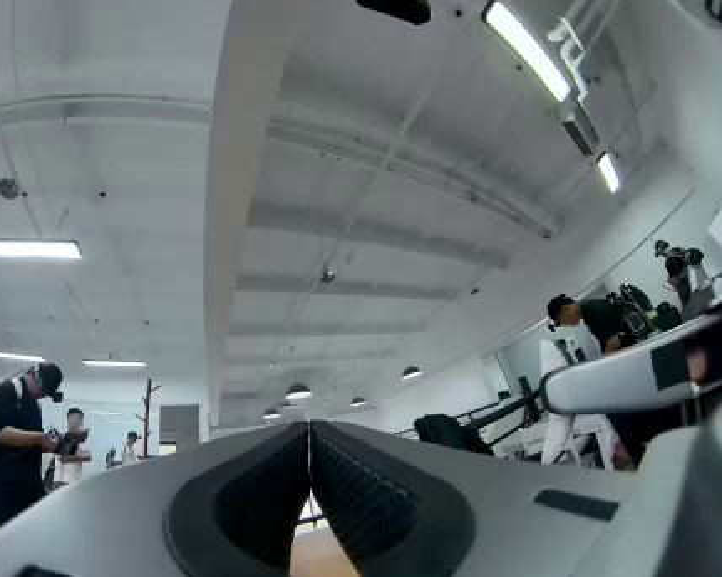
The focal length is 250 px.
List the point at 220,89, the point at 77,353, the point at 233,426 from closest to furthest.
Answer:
the point at 220,89 → the point at 77,353 → the point at 233,426

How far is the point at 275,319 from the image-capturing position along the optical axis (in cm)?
496.3

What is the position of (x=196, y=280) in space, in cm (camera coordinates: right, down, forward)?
(-253.2, -14.3, 341.3)

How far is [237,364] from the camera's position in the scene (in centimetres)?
568.1

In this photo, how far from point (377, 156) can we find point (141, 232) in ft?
9.714

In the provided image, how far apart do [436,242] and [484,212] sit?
0.948 metres

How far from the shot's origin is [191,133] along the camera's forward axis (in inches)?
71.99

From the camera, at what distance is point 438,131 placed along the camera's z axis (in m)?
2.477

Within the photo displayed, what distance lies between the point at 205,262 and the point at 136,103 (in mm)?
1619

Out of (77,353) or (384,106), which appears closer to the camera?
(384,106)

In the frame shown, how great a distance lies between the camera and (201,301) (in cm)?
382.8

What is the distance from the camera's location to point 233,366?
572.0cm

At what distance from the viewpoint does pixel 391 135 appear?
235.1 cm

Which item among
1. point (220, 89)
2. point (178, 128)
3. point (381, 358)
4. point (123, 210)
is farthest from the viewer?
point (381, 358)

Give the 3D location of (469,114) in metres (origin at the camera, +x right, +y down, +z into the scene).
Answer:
(1.208, -1.819, 2.392)

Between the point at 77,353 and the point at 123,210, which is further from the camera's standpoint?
the point at 77,353

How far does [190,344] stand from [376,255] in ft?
14.598

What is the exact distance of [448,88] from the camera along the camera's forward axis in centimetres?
210.2

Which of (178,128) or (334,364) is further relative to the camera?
(334,364)

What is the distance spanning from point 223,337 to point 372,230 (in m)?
2.567

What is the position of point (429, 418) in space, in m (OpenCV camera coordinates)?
(0.484, 0.860, 1.595)

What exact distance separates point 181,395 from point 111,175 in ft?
17.238

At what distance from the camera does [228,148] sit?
82.5 centimetres
